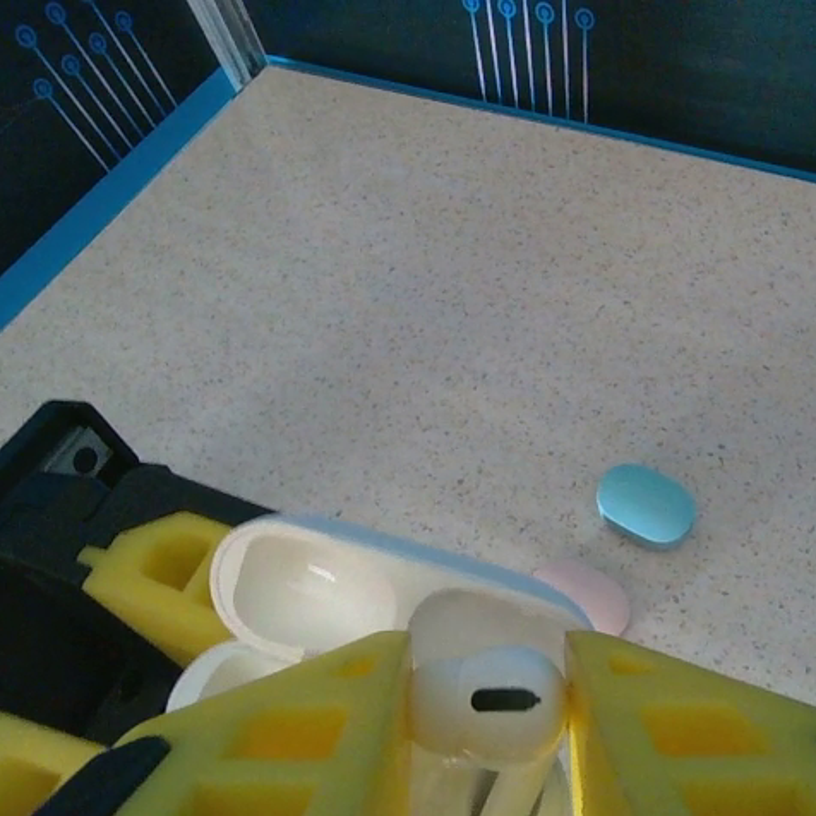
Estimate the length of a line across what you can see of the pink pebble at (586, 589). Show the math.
Physical span ≈ 5.6 cm
Edges: (553, 560), (626, 623)
Apparent span = √((626 - 553)² + (623 - 560)²) = 96 px
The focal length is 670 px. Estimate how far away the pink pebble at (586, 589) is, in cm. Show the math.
Distance from the camera = focal length × physical span / apparent span = 670 × 5.6 / 96 = 39.1 cm
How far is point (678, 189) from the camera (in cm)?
55.3
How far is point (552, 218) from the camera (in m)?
0.56
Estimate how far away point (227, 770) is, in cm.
5.9
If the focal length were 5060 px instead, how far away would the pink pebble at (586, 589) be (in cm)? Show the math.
Distance from the camera = focal length × physical span / apparent span = 5060 × 5.6 / 96 = 295.2 cm
